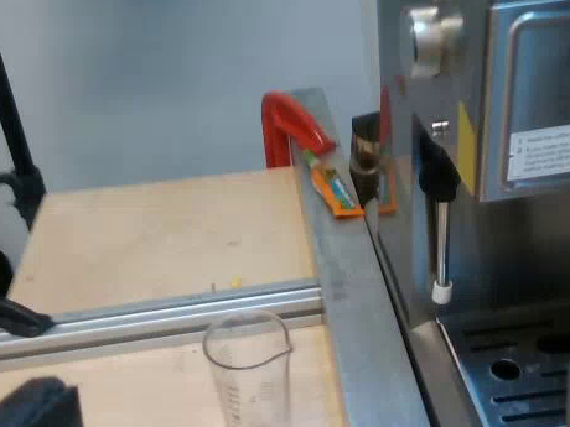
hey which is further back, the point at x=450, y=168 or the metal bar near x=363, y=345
The metal bar near x=363, y=345, by depth.
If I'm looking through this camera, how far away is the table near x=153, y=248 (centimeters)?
Approximately 74.4 centimeters.
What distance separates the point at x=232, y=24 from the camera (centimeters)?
The point at x=232, y=24 sits about 129.5 centimeters away.
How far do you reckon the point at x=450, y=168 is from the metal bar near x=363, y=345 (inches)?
About 5.9 inches, straight-line.
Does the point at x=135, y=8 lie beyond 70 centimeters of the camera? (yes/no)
Yes.
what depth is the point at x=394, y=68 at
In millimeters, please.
The depth is 516 millimeters.
